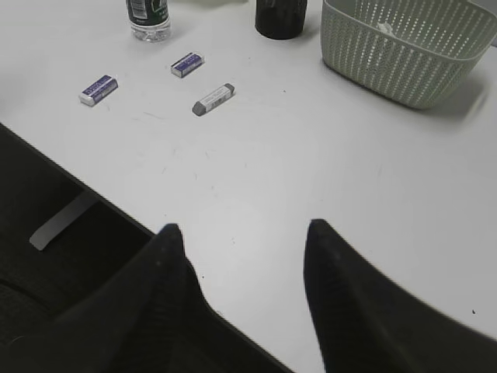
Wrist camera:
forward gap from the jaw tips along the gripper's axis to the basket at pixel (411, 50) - 0.35 m
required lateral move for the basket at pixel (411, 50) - right
